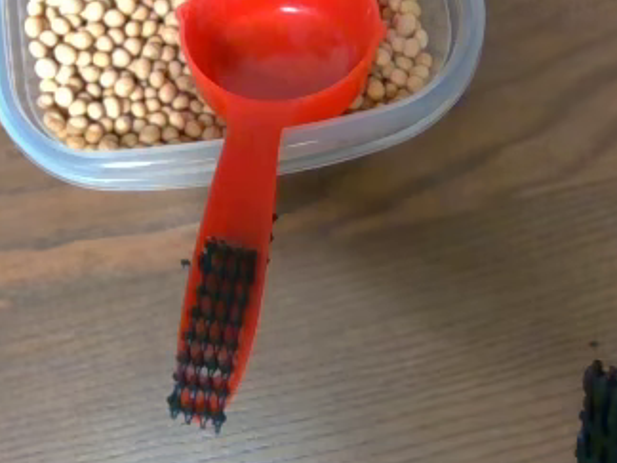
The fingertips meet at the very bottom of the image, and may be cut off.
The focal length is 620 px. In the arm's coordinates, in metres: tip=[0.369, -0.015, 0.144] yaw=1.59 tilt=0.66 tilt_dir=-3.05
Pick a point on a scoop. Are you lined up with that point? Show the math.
Scoop: at (280, 14)
Spot straight below the gripper: (273, 407)
Offset right in the image ≈ 0.005 m
Offset up in the image ≈ 0.138 m
Image right, in the arm's axes = (cos(yaw), sin(yaw)) = (cos(1.59), sin(1.59)) = (-0.019, 1.000)
Image up, in the arm's axes = (-sin(yaw), cos(yaw)) = (-1.000, -0.019)
Move = offset right × image right + offset up × image up = 0.005 × (-0.019, 1.000) + 0.138 × (-1.000, -0.019) = (-0.138, 0.002) m
Goal = tip + move = (0.369, -0.015) + (-0.138, 0.002) = (0.231, -0.013) m
Length of the move = √((-0.138)² + 0.002²) = 0.138 m
Lined up (within 0.02 m)? 0.138 ≥ 0.02, so no
